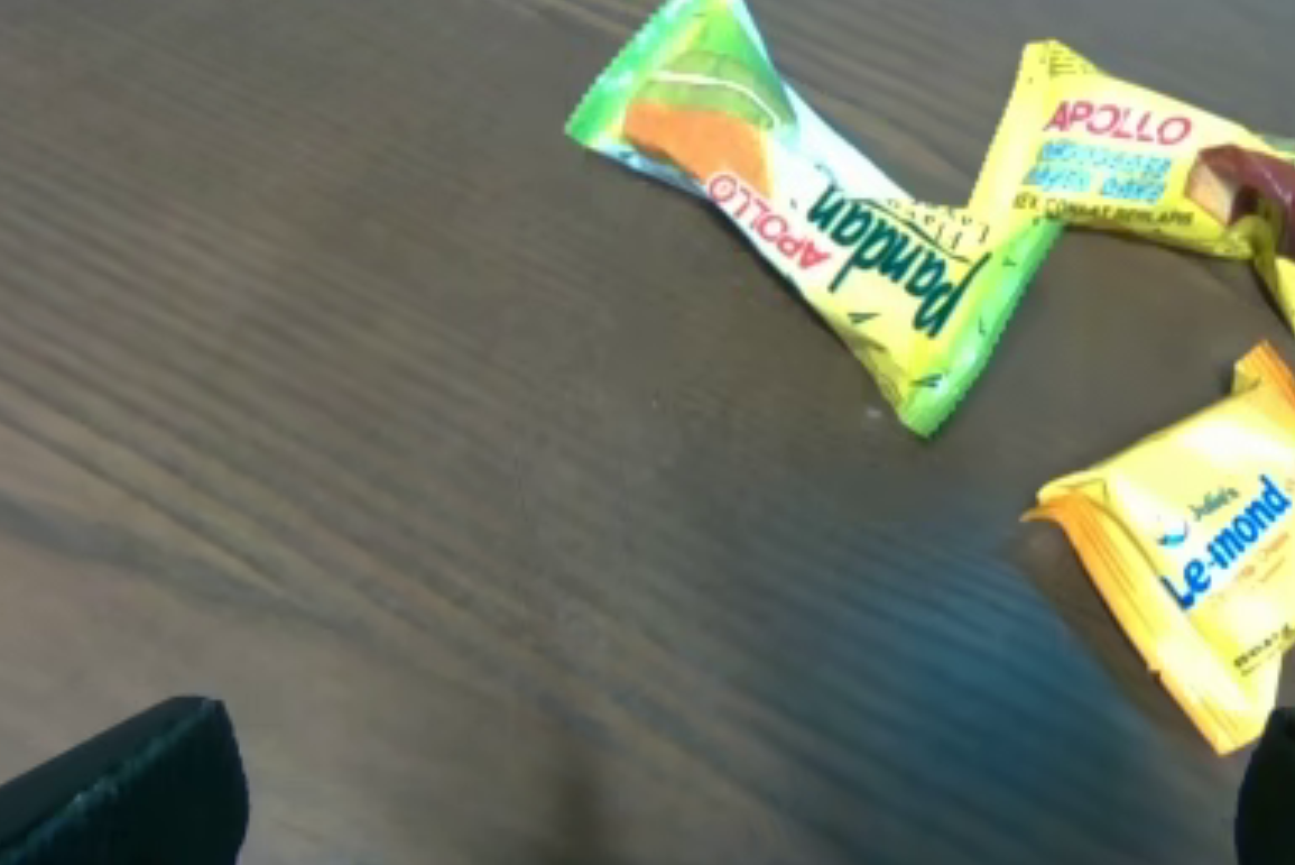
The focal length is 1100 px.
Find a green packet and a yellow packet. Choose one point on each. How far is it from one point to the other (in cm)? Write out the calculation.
Green packet: pixel (909, 270), depth ≈ 24.0 cm
Yellow packet: pixel (1239, 526), depth ≈ 21.9 cm
Gap across the image ≈ 8.3 cm
Depth gap = 24.0 - 21.9 = 2.1 cm
Distance = sqrt(gap across the image^2 + depth gap^2) = sqrt(8.3^2 + 2.1^2) = 8.6 cm
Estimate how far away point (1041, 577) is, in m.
0.235
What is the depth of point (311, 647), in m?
0.201
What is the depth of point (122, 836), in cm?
7.8
